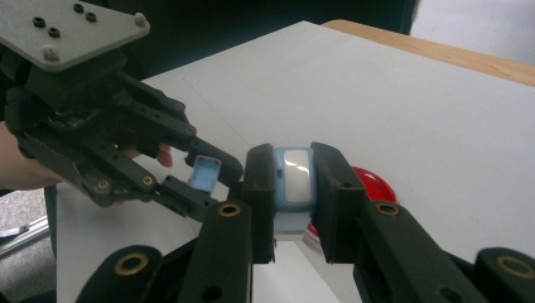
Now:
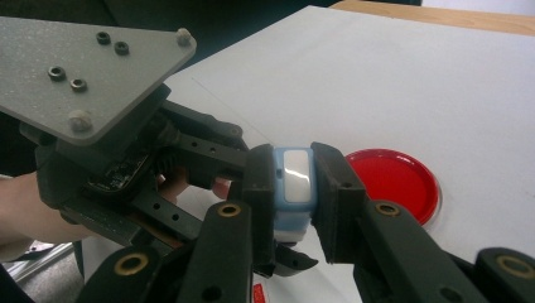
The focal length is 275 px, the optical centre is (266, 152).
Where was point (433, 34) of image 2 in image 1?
[413, 64]
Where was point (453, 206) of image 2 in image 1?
hidden
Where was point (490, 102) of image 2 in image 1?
[453, 133]
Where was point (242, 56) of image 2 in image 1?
[234, 62]
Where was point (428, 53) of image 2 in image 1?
[406, 81]
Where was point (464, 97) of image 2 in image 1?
[433, 126]
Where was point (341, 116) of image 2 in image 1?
[320, 131]
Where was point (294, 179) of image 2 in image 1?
moved
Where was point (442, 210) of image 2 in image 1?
hidden
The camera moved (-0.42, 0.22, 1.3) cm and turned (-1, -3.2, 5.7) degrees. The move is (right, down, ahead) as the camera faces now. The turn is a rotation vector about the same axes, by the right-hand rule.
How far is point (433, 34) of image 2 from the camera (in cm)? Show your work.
Same point in image 1: (413, 64)
Lens distortion: small
With the camera's turn undone = (413, 64) rotated by (1, 3.2, -5.7) degrees = (424, 40)
Disparity in x = 424 - 433 = -9 px, too small to triangulate
Depth ~ 35.1 cm
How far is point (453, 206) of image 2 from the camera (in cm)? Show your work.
Same point in image 1: hidden, so can't triangulate
Depth ~ 18.3 cm
